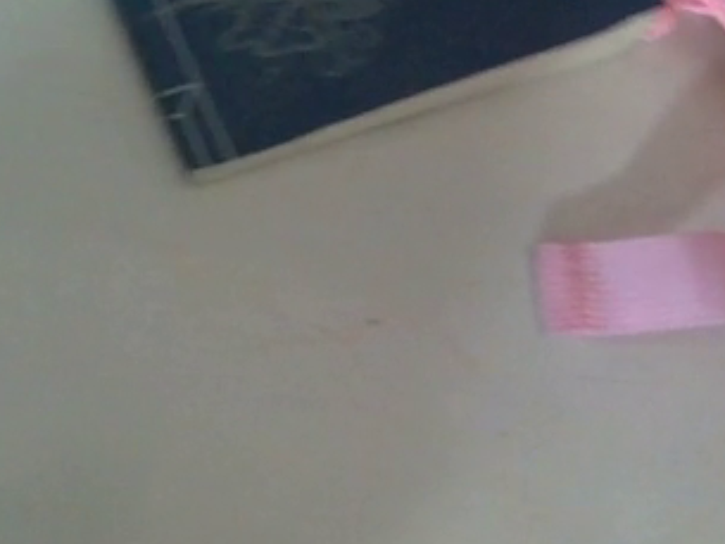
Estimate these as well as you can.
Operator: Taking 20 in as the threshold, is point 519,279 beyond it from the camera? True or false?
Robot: False
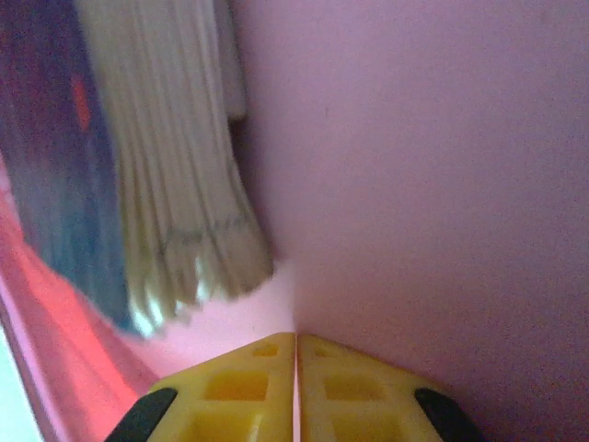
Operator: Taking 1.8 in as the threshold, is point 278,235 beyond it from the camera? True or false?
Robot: True
